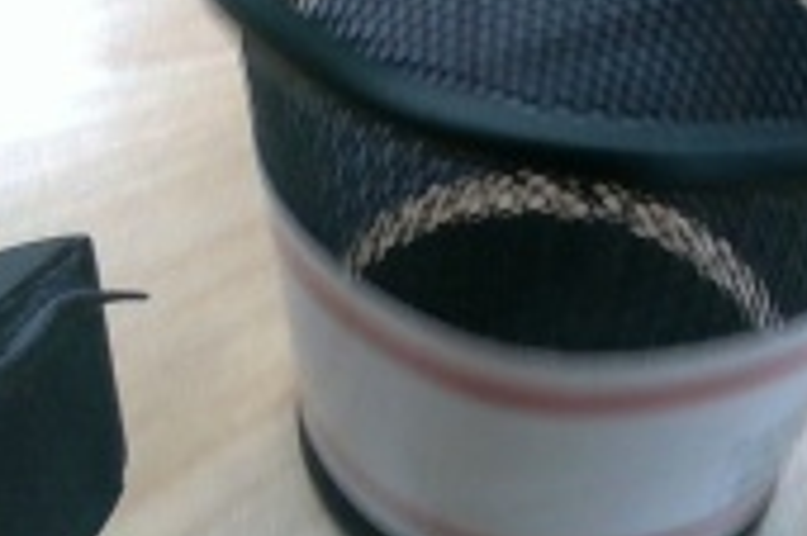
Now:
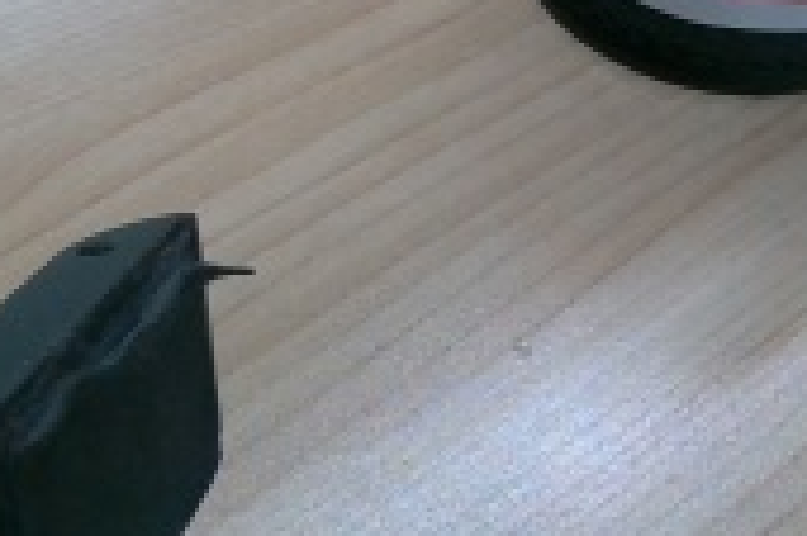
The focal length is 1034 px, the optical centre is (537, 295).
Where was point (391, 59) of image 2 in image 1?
out of view
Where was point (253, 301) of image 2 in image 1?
out of view
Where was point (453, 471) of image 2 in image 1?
out of view
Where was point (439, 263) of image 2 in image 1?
out of view
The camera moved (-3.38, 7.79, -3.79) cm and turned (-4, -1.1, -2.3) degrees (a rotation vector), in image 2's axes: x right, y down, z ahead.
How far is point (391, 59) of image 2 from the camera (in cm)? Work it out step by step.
Match in image 1: out of view, so can't triangulate
Depth by eye: about 19.5 cm
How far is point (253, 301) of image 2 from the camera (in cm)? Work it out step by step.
Match in image 1: out of view, so can't triangulate
Depth by eye: about 16.1 cm
